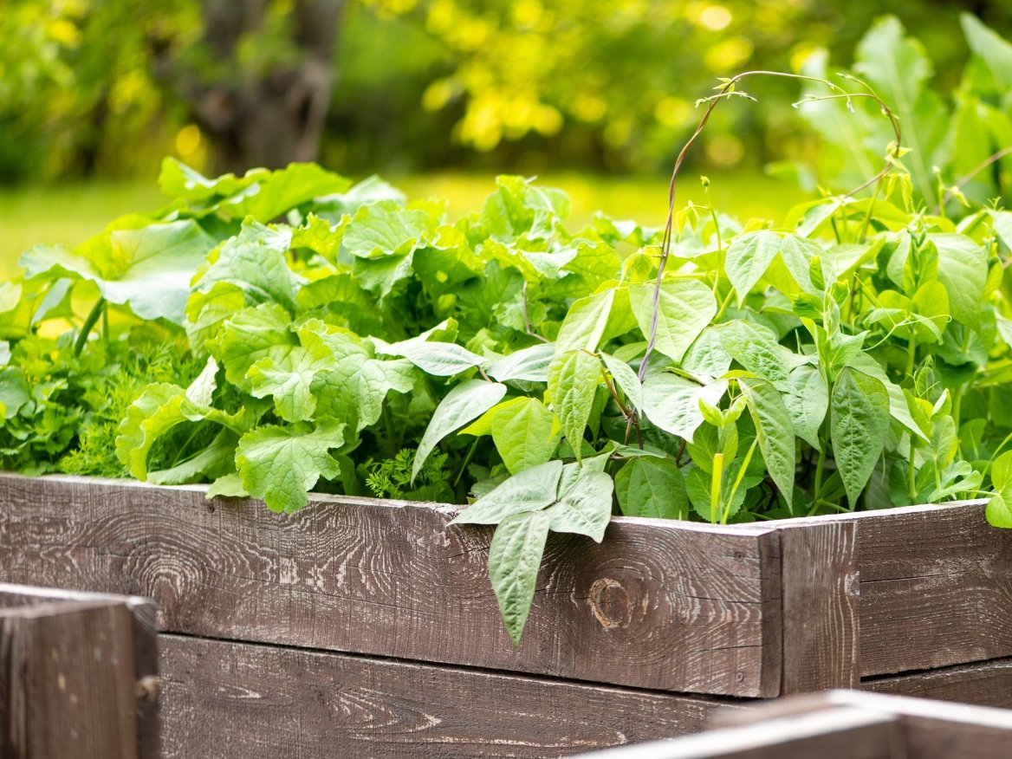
Of the two, the broad green leaf at [132, 264] and the weathered wood plank at [390, 706], the one nearest the camera is the weathered wood plank.
The z-distance from the camera to the surface at [145, 517] is 1.7 meters.
The surface at [333, 522] has a depth from the camera of 1.6 meters.
